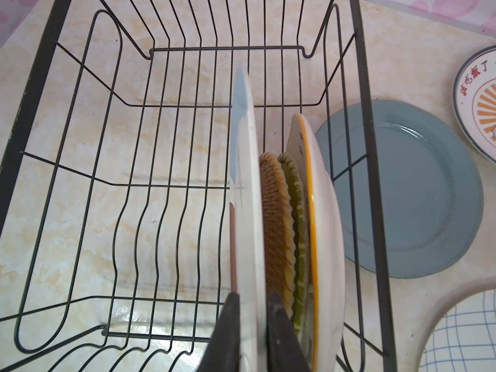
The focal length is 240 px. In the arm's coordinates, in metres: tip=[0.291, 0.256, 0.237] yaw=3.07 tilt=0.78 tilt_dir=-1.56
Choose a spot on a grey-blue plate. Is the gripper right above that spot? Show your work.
Grey-blue plate: at (419, 192)
Going straight down, the gripper lands at: (247, 306)
Error right in the picture ≈ 0.213 m
Error up in the picture ≈ 0.090 m
Picture right, in the arm's axes = (cos(yaw), sin(yaw)) = (cos(3.07), sin(3.07)) = (-0.997, 0.072)
Picture up, in the arm's axes = (-sin(yaw), cos(yaw)) = (-0.072, -0.997)
Move = error right × picture right + error up × picture up = 0.213 × (-0.997, 0.072) + 0.090 × (-0.072, -0.997) = (-0.219, -0.074) m
New position = tip + move = (0.291, 0.256) + (-0.219, -0.074) = (0.072, 0.182) m
Distance to move = √((-0.219)² + (-0.074)²) = 0.231 m
Lined up (within 0.02 m)? 0.231 ≥ 0.02, so no
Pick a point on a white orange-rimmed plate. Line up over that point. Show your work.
White orange-rimmed plate: at (326, 222)
Going straight down, the gripper lands at: (247, 306)
Error right in the picture ≈ 0.037 m
Error up in the picture ≈ 0.032 m
Picture right, in the arm's axes = (cos(yaw), sin(yaw)) = (cos(3.07), sin(3.07)) = (-0.997, 0.072)
Picture up, in the arm's axes = (-sin(yaw), cos(yaw)) = (-0.072, -0.997)
Move = error right × picture right + error up × picture up = 0.037 × (-0.997, 0.072) + 0.032 × (-0.072, -0.997) = (-0.039, -0.029) m
New position = tip + move = (0.291, 0.256) + (-0.039, -0.029) = (0.252, 0.227) m
Distance to move = √((-0.039)² + (-0.029)²) = 0.049 m
Lined up already (within 0.02 m)? 0.049 ≥ 0.02, so no
